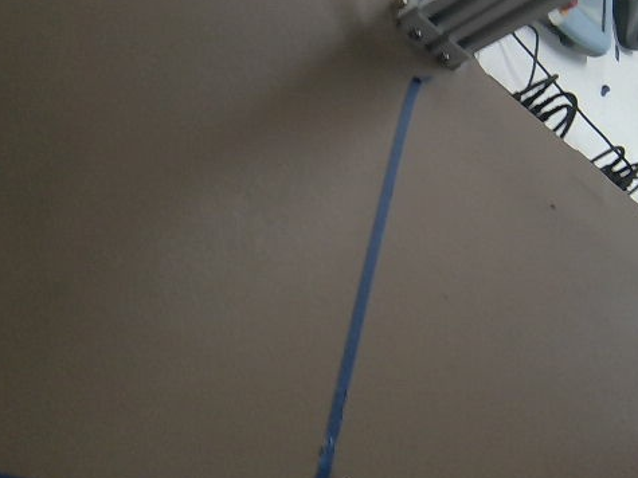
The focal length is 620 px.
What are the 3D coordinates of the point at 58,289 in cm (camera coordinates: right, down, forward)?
(-12.1, 2.3, 29.2)

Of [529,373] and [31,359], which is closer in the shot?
[31,359]

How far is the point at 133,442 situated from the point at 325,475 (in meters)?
0.117

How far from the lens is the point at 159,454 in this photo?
304 millimetres

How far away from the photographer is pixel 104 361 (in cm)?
29.8

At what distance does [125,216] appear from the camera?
1.046ft

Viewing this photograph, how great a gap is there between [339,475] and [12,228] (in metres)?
0.222

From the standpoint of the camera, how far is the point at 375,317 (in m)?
0.407

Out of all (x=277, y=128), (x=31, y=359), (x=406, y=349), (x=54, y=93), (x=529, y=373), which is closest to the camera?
(x=31, y=359)

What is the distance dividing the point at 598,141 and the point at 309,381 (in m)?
0.638

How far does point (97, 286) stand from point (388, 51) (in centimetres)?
28.3

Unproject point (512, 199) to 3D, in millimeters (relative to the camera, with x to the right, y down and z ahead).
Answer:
(164, -34, 527)

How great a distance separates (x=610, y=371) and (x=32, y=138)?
0.509 meters

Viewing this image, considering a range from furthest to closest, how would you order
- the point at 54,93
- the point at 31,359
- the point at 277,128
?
the point at 277,128
the point at 54,93
the point at 31,359

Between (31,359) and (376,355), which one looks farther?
(376,355)

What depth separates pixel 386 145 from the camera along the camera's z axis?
447 millimetres

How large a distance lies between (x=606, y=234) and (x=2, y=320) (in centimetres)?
53.9

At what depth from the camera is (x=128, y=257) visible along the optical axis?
0.315m

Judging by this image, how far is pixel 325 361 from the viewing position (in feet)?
1.232

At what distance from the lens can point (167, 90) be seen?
0.350 meters

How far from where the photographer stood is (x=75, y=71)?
32.1 centimetres

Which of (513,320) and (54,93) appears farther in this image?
(513,320)

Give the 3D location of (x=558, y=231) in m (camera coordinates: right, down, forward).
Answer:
(0.216, -0.007, 0.559)
